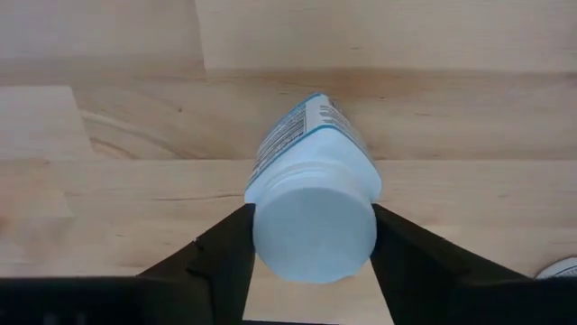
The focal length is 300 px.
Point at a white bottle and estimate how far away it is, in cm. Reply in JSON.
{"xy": [313, 190], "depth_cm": 8.8}
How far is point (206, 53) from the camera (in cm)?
14.9
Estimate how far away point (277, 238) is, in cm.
9.4
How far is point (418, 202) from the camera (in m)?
0.176
